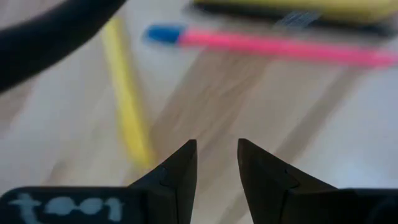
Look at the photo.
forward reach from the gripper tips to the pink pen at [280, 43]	4.9 cm
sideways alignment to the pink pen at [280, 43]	Right 4.5 cm
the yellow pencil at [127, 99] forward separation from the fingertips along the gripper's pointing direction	4.3 cm
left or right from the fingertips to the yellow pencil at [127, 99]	Left
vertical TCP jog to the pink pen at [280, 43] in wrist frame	Up 5.4 cm
